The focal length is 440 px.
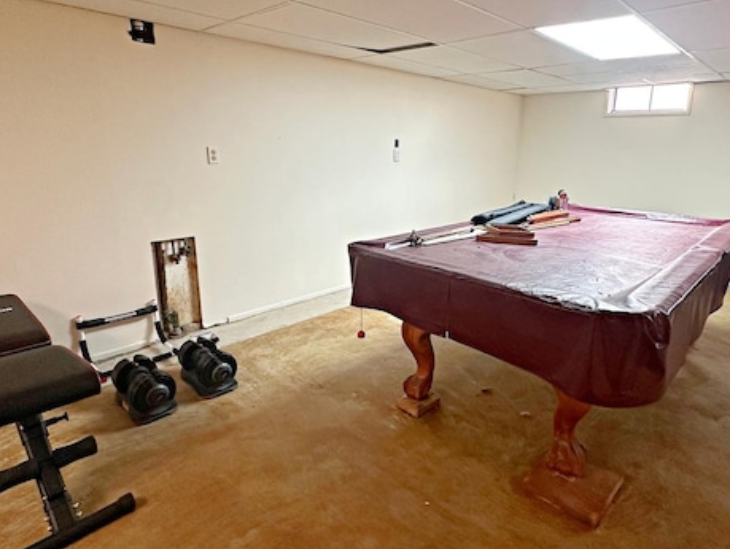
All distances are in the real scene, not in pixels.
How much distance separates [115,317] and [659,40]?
3.98m

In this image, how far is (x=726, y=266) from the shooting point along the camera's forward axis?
2314 millimetres

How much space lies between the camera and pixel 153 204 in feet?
10.1

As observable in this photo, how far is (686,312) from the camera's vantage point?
1656 mm

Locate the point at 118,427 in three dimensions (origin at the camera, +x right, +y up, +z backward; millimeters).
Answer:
(-1206, -747, -2384)

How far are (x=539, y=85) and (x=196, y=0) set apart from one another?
3811 millimetres

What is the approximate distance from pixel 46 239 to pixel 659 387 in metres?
3.13

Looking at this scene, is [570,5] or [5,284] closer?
[570,5]

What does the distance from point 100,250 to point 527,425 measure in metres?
2.72

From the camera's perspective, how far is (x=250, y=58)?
3270mm

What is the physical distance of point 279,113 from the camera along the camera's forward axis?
351 centimetres

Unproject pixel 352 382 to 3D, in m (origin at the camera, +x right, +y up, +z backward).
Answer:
(-0.06, -0.64, -2.73)

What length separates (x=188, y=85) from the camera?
9.95 ft

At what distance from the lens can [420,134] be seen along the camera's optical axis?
4671 mm

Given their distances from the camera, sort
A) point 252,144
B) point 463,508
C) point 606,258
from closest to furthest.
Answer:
point 463,508
point 606,258
point 252,144

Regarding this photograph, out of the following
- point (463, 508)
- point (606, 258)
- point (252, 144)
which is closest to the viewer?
point (463, 508)

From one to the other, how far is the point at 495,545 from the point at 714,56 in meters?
3.62

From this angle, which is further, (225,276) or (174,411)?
(225,276)

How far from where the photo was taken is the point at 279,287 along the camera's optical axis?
3.89 metres

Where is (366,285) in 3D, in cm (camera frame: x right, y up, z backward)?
(2, -5, -234)

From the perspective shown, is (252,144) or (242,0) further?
(252,144)

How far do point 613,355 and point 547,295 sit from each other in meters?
0.29

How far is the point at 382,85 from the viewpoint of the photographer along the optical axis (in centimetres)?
418
